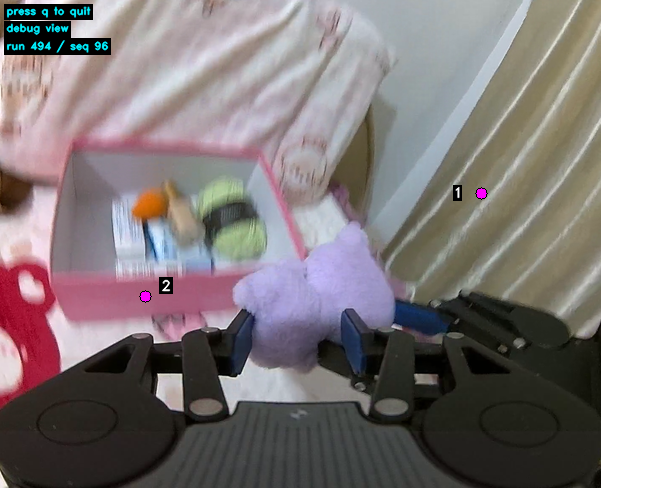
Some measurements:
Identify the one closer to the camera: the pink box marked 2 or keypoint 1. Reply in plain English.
That's the pink box marked 2.

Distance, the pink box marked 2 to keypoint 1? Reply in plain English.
~74.4 cm

